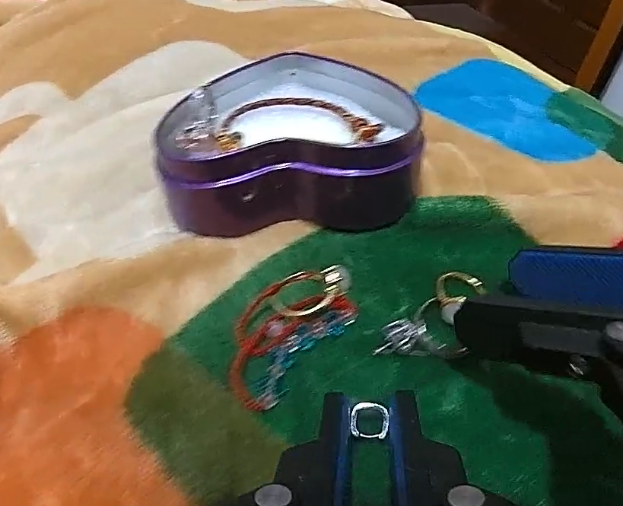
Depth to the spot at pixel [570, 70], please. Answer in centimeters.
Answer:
161.6
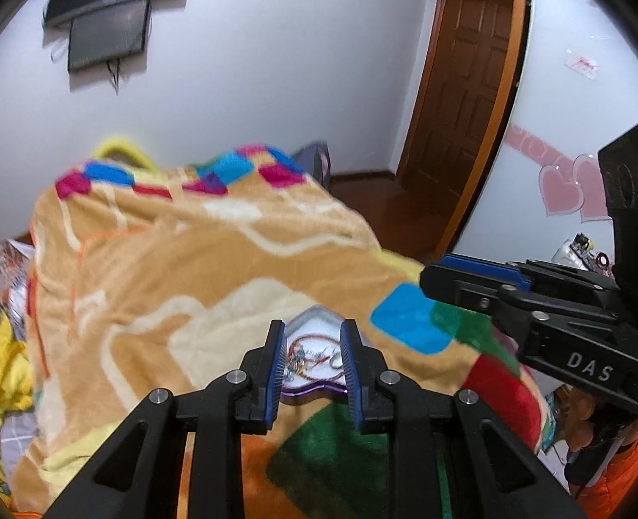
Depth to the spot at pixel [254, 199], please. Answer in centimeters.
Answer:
63.3
